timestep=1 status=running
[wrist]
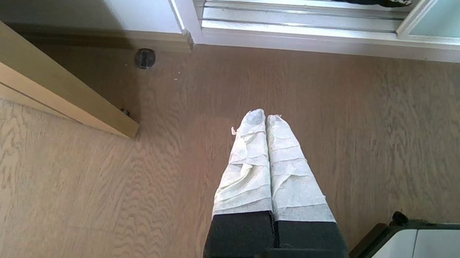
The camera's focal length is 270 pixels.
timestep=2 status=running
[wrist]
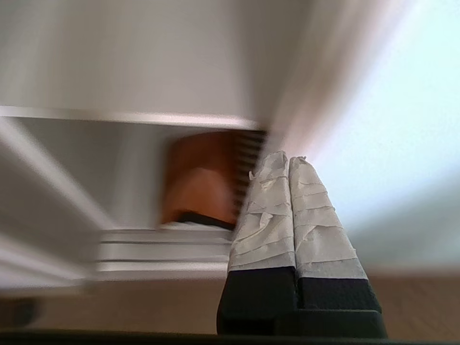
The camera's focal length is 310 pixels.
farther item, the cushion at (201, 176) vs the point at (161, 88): The cushion at (201, 176)
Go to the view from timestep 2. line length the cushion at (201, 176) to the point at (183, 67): 316 mm
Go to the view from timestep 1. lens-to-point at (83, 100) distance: 504 mm
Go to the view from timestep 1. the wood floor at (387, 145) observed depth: 711 mm
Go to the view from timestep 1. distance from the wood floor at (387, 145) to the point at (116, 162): 728 mm
